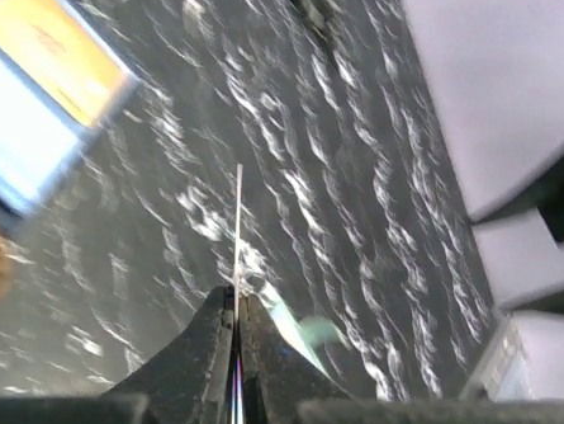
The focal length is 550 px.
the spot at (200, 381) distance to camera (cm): 8.1
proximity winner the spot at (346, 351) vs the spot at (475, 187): spot at (346, 351)
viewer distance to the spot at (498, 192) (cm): 85.8
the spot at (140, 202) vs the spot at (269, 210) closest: spot at (140, 202)
